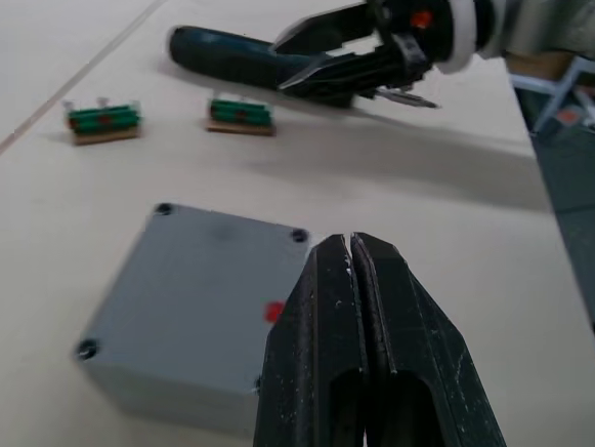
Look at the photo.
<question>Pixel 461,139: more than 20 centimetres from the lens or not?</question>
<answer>Yes</answer>
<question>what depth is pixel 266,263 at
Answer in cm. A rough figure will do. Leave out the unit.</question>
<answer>17</answer>
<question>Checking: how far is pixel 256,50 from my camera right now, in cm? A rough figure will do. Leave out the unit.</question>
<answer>33</answer>
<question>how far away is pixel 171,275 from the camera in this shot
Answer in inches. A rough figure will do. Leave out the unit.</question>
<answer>6</answer>
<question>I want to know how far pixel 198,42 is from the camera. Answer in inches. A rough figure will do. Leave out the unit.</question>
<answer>13</answer>
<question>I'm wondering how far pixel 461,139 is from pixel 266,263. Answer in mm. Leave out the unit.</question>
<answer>244</answer>
